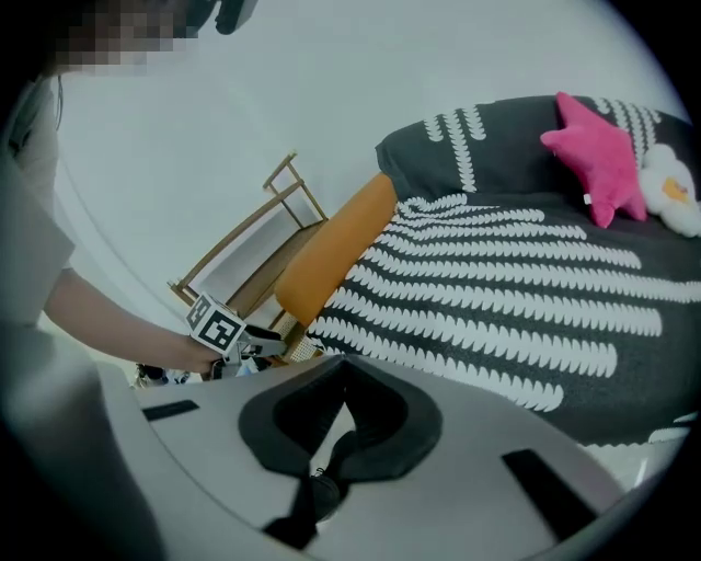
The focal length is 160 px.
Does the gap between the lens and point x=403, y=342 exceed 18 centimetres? Yep
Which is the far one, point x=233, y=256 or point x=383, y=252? Point x=233, y=256
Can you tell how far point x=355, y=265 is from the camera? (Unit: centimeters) 45.1 centimetres
